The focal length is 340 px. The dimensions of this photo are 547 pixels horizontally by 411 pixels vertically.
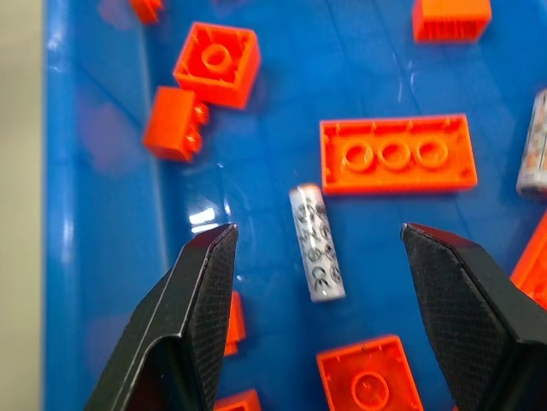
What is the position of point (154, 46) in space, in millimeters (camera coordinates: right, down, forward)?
(-61, -85, 179)

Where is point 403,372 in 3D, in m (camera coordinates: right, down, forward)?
(0.047, 0.058, 0.116)

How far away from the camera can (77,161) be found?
10.9cm

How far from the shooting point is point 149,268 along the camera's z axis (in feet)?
0.441

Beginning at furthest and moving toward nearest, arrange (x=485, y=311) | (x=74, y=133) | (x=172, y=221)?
(x=172, y=221) > (x=74, y=133) > (x=485, y=311)

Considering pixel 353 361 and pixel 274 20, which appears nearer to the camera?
pixel 353 361

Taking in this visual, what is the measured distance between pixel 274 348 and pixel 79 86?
0.123 meters

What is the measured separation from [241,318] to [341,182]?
0.225ft

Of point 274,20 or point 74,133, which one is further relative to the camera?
point 274,20

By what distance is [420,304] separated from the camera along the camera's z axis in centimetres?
9.4

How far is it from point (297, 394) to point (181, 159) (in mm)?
110

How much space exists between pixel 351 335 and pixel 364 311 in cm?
1.1

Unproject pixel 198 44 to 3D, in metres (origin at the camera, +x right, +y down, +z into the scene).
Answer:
(-0.034, -0.077, 0.161)

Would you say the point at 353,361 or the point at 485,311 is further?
the point at 353,361

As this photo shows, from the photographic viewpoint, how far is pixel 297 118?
16.3 centimetres

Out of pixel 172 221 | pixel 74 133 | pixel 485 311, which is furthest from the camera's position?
pixel 172 221

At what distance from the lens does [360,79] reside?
0.550ft

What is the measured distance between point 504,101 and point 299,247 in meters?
0.118

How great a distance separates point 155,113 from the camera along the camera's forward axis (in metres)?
0.152

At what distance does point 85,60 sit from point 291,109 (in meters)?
0.090

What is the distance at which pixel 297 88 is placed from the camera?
0.553 feet

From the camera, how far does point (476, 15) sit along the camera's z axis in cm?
15.6

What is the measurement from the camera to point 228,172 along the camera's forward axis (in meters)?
0.158
